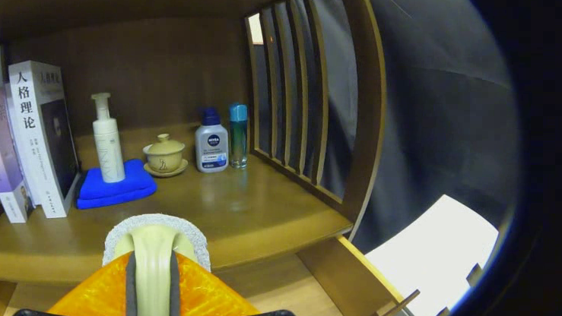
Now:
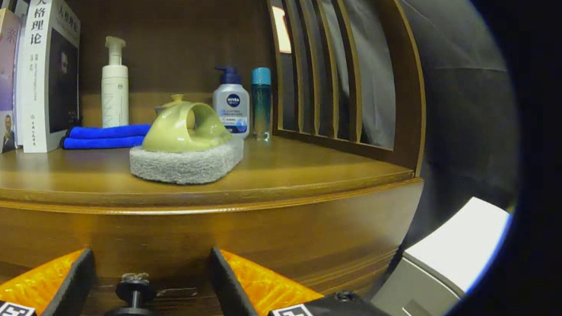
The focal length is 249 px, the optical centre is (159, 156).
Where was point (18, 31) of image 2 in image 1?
[6, 105]
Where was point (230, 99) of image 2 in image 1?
[210, 140]
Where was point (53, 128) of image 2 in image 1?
[64, 191]
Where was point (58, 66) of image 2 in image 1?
[53, 134]
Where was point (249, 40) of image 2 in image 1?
[227, 62]
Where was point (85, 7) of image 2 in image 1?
[60, 44]
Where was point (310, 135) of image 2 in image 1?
[281, 165]
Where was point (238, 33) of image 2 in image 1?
[216, 59]
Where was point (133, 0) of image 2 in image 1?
[107, 32]
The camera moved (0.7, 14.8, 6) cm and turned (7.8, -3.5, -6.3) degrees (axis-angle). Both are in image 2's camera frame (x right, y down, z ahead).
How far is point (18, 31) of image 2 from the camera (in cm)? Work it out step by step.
Same point in image 1: (6, 105)
Lens distortion: too large to triangulate
Depth ≈ 29.0 cm
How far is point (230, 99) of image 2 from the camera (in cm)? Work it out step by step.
Same point in image 1: (210, 140)
Lens distortion: too large to triangulate
Depth ≈ 39.0 cm
